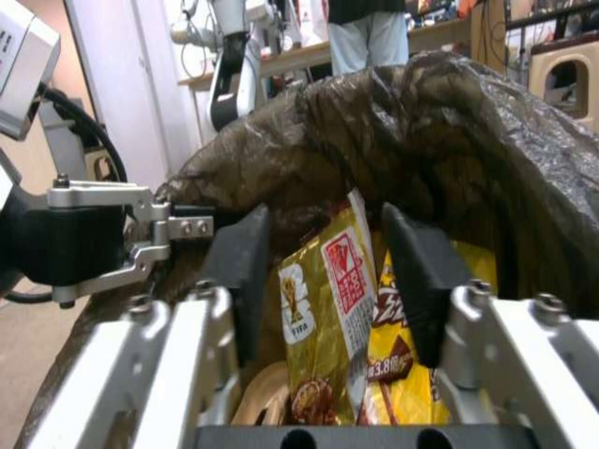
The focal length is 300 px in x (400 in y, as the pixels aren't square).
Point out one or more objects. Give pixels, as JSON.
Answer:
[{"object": "gold-and-red snack packet", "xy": [324, 300]}]

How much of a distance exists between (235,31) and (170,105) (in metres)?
1.01

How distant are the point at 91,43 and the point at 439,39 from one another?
256.9 centimetres

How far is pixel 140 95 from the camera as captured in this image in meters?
2.18

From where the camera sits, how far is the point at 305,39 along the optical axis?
215.8cm

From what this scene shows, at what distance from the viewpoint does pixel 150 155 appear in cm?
228.1

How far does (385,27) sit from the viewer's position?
1.61 m

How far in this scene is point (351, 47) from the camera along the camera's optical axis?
1.62m

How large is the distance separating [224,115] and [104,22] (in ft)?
3.98

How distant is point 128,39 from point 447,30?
236.1 cm

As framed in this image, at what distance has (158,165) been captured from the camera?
230.7 centimetres

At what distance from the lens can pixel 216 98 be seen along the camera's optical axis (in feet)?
5.33

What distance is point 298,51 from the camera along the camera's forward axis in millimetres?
2104

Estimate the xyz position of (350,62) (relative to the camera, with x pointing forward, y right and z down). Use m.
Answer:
(1.639, 0.264, -0.649)

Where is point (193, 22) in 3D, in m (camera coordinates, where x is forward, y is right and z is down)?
(1.740, -0.616, -0.860)
